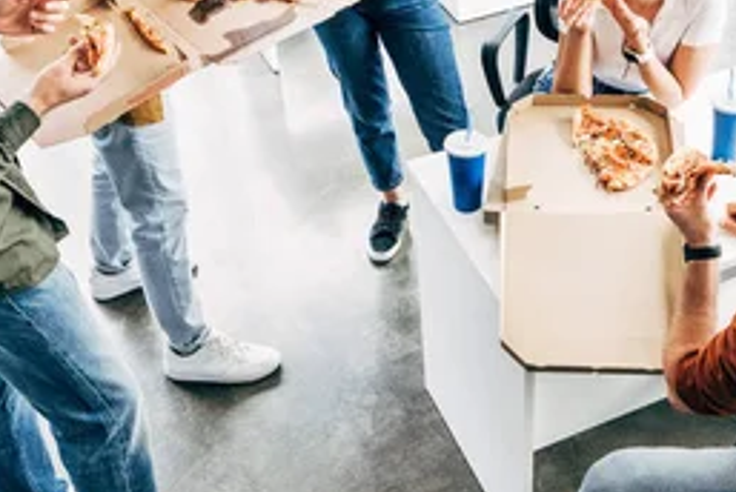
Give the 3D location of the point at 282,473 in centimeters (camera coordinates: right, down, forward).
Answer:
(-21, 59, 297)

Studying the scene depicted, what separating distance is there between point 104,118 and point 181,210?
1.81 ft

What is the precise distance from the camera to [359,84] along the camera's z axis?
322 cm

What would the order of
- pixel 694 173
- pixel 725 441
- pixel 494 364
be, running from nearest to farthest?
pixel 694 173, pixel 494 364, pixel 725 441

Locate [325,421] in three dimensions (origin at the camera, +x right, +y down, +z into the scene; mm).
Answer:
(-106, 477, 3090)

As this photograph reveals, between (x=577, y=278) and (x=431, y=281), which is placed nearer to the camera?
(x=577, y=278)

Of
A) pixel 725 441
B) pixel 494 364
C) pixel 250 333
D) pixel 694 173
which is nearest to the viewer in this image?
pixel 694 173

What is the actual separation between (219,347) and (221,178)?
0.95m

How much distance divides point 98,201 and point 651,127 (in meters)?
1.69

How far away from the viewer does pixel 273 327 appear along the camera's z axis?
340 cm

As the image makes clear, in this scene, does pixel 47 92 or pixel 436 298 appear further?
pixel 436 298

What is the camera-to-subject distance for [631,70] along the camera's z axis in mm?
2749

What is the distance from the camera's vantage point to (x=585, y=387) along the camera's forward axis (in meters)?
2.47

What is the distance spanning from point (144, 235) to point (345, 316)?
0.73 meters

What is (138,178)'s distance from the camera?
2.80 metres

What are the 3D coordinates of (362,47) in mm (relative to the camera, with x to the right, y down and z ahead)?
(-13, -568, 3131)

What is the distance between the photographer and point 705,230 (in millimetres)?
1918

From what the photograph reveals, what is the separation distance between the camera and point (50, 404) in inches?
89.2

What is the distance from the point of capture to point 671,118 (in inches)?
92.4

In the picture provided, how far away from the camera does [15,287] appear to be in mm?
2064

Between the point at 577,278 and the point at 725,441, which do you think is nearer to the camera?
the point at 577,278

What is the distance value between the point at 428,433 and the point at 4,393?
1069 millimetres

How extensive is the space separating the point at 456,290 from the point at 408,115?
5.95 feet
